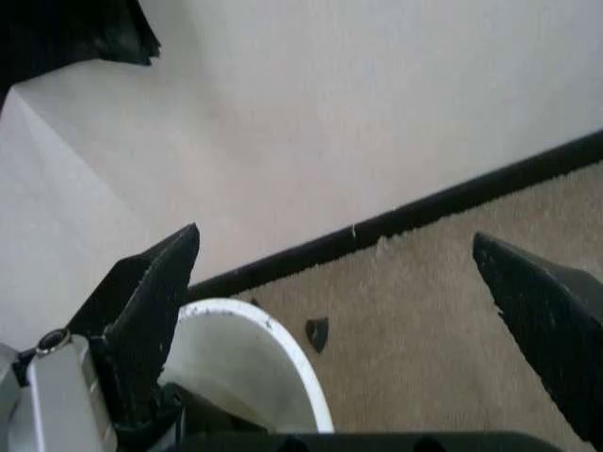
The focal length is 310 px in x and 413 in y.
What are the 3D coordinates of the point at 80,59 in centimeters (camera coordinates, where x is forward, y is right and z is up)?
(34.7, -25.0, 14.6)

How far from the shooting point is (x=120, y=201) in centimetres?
48.0

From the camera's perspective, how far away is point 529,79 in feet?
1.374

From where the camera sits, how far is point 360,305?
0.534 meters

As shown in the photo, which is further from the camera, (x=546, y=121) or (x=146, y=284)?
(x=546, y=121)

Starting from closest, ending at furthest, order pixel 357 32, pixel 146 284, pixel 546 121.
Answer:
pixel 146 284 < pixel 357 32 < pixel 546 121

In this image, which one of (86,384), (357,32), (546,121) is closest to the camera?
(86,384)

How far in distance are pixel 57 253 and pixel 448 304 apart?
0.669 m

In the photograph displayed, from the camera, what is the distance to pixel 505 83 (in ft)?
1.376

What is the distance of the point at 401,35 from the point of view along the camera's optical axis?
14.56 inches

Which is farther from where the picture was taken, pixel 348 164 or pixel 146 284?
pixel 348 164

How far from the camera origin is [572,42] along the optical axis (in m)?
0.394

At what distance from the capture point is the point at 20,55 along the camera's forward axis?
0.328 metres

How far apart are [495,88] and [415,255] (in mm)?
228

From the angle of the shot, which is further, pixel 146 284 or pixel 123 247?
pixel 123 247

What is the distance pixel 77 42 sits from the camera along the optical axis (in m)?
0.322

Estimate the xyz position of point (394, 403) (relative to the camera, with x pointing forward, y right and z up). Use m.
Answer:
(0.447, 0.142, -0.193)

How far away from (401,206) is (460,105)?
0.157 metres

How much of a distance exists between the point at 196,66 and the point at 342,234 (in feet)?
1.053

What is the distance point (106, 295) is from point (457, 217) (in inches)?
22.70

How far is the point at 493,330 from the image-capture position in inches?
17.67

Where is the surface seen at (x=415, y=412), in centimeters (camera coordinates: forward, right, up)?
(43.3, 16.7, -19.7)

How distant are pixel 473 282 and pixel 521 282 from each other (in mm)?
457
